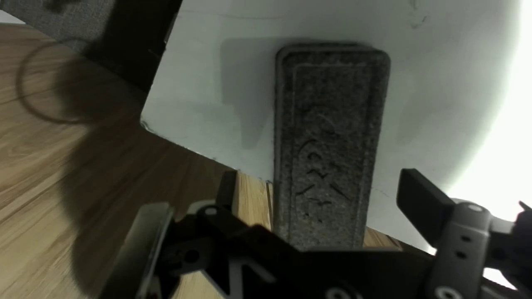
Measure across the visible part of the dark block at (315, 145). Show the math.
Physical size ≈ 4.9 cm
Edges: (275, 145), (376, 147)
Apparent size = √((376 - 275)² + (147 - 145)²) = 101 px
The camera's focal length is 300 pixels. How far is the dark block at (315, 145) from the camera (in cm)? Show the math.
Distance = focal length · physical size / apparent size = 300 · 4.9 / 101 = 14.6 cm
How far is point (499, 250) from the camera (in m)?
0.113
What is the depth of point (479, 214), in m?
0.113
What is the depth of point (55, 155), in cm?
54.6
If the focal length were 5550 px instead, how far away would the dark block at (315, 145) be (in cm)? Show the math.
Distance = focal length · physical size / apparent size = 5550 · 4.9 / 101 = 269.3 cm
